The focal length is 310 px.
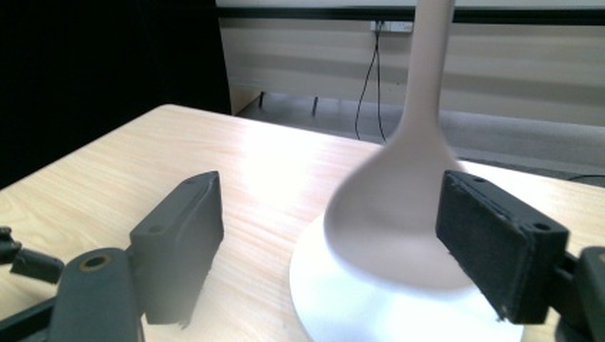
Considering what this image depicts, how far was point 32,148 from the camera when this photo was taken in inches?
44.15

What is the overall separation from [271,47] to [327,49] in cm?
30.9

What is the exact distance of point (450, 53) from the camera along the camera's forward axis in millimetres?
1265

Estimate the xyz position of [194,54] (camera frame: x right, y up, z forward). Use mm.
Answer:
(-489, 529, 1409)

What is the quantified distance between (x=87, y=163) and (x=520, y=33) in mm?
1406

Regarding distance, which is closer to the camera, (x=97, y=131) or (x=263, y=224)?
(x=263, y=224)

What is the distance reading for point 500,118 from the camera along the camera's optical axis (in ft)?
5.807

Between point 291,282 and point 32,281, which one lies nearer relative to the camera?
point 291,282

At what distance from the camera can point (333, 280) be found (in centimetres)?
29.3

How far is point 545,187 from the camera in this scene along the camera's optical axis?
1.275 feet

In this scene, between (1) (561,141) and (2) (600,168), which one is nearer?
(2) (600,168)

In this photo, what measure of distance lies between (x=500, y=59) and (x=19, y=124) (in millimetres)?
1788

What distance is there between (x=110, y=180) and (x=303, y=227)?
0.331m

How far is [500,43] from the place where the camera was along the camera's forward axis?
1.175 metres

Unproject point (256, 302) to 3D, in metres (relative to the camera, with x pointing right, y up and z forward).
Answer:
(-0.043, -0.125, 0.293)

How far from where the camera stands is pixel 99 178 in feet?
1.616

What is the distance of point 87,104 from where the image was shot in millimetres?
1246

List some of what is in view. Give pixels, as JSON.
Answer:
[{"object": "spoon", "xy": [388, 207]}]
